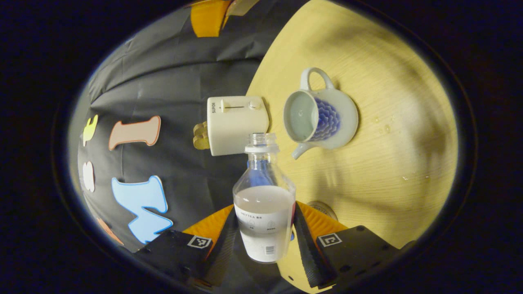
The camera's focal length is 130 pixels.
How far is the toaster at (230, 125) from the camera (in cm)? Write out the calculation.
Real size ≈ 16.5 cm
Opposite edges: (207, 127), (269, 122)
Apparent size = √((269 - 207)² + (127 - 122)²) = 62 px
Depth = focal length × real size / apparent size = 130 × 16.5 / 62 = 34.6 cm
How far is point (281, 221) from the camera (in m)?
0.10
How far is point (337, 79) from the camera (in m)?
0.16
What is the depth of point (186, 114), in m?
0.45
